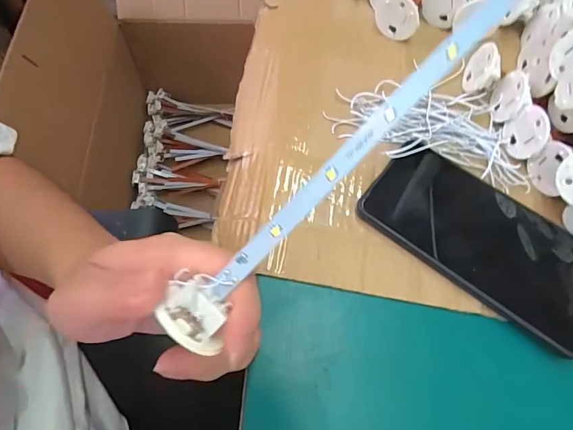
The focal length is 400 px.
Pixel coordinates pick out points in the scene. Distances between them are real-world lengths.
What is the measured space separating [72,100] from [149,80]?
8.70 inches

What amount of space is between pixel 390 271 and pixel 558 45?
0.665 feet

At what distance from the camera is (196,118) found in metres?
1.154

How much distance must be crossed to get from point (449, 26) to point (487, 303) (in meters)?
0.250

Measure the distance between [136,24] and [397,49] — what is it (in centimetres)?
82.5

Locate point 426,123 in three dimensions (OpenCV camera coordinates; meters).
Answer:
(0.110, -0.072, 0.310)

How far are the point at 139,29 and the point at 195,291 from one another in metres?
0.993

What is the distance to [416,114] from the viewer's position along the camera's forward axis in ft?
1.031

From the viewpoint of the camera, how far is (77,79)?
105.4 cm

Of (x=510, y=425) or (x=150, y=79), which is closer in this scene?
(x=510, y=425)

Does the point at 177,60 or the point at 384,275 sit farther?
the point at 177,60

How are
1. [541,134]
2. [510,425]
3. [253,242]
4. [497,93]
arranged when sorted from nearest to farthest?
[253,242], [510,425], [541,134], [497,93]

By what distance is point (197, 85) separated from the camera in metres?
1.121

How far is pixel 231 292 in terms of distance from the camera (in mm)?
171

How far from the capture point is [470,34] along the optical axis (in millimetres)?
149

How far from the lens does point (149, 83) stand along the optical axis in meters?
1.098

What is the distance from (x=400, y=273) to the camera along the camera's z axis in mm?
270

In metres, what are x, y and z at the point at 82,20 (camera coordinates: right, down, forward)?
(-0.490, -0.469, 0.945)

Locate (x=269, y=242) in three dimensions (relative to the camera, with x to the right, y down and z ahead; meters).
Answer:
(-0.007, 0.012, 0.168)

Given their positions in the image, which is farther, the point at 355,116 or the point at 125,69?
the point at 125,69

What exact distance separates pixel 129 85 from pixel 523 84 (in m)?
1.040

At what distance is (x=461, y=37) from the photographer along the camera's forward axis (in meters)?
0.150

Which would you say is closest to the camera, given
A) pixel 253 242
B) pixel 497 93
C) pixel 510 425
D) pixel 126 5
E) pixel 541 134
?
pixel 253 242
